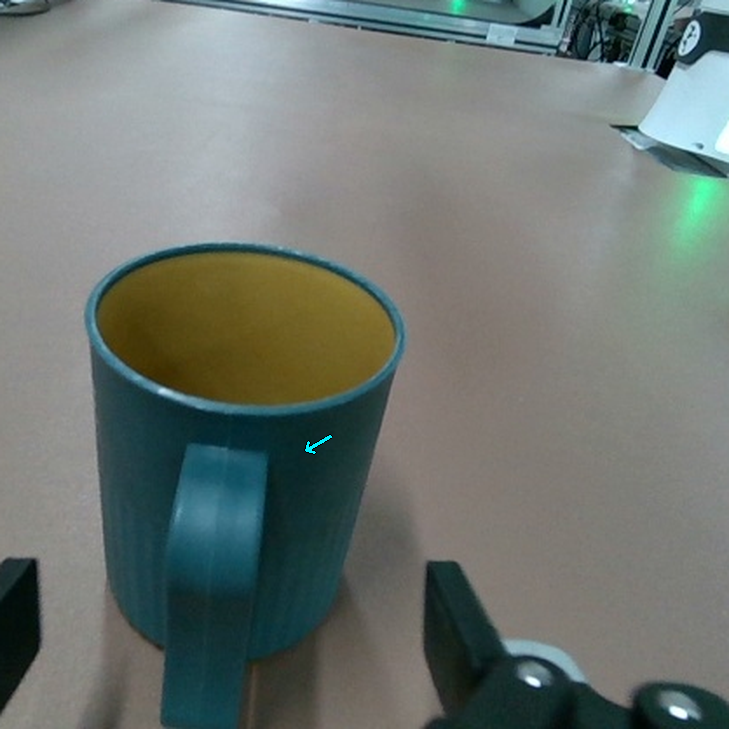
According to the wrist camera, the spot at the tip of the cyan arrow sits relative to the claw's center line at 3.4 centimetres up.
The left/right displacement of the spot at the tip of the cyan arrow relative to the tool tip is 1.7 centimetres right.
